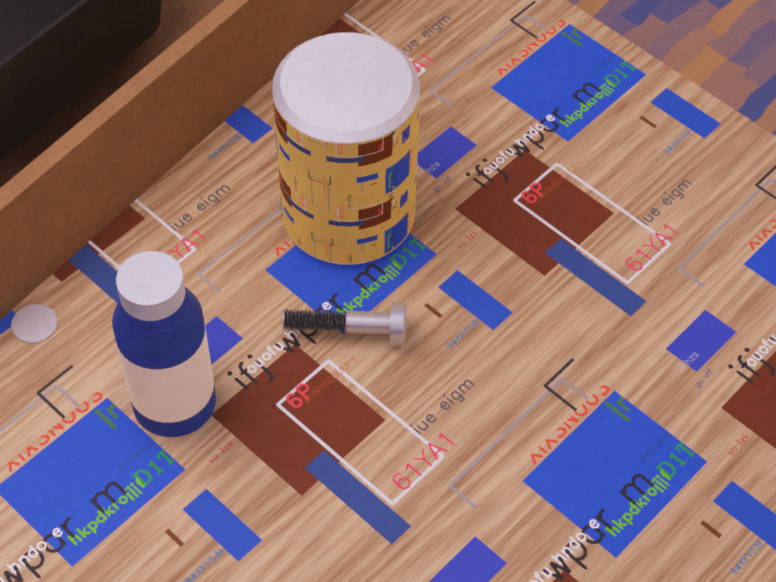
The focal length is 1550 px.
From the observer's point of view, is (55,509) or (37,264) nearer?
(55,509)

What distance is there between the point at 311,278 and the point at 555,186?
0.494 ft

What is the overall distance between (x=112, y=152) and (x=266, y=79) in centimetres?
12.9

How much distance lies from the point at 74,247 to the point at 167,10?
0.18m

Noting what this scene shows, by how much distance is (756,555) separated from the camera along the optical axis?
2.457 ft

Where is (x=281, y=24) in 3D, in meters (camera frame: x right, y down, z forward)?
(-0.062, -0.154, 0.896)

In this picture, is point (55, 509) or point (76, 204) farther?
point (76, 204)

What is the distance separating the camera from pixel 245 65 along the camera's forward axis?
88.7 centimetres

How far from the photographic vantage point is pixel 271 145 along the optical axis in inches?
35.10

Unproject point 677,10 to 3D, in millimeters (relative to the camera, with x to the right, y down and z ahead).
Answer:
(340, -329, 1821)

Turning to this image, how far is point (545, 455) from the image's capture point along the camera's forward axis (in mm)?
779

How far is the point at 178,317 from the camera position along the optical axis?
714 millimetres

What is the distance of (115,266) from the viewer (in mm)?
842

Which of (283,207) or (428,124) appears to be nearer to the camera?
(283,207)

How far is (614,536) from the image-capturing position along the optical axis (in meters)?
0.75

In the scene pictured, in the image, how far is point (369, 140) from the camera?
0.76m

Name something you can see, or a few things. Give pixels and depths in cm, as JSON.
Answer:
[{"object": "bolt", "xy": [352, 321], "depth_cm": 80.4}, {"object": "coin", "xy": [34, 323], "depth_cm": 81.8}]

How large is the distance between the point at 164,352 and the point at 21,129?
168 millimetres
